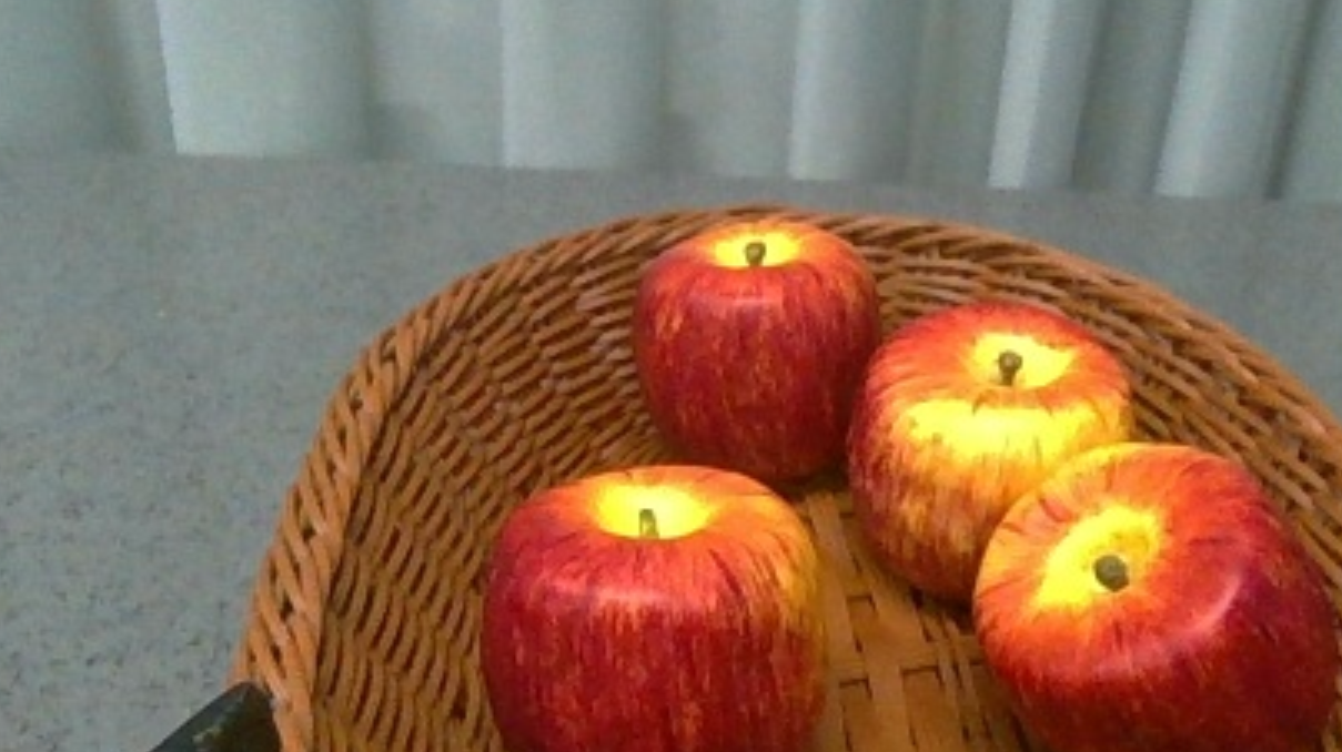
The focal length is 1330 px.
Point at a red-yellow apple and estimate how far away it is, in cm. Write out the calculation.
Pixel: (994, 390)
Opposite edges: (863, 534), (1073, 320)
Size in the image = sqrt((1073 - 863)**2 + (534 - 320)**2) = 300 px
Actual size ~ 7.5 cm
Depth = focal length * actual size / size in the image = 1330 * 7.5 / 300 = 33.2 cm
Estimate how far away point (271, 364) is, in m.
0.470
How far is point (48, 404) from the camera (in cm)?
44.2
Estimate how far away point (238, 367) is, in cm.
46.7
